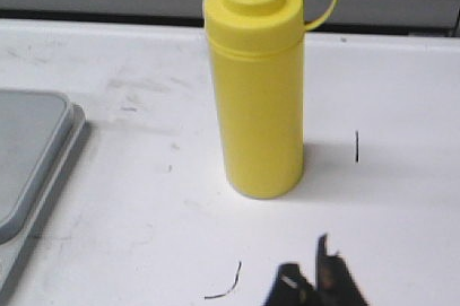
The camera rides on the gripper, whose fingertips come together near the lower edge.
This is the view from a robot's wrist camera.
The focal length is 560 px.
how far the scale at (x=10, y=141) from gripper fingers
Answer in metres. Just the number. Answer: 0.385
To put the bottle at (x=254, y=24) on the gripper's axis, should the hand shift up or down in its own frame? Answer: up
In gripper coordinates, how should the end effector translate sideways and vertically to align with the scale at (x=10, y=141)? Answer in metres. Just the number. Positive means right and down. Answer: -0.227, 0.072
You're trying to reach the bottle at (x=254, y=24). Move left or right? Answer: left
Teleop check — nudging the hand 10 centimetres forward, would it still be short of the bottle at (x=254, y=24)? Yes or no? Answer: yes
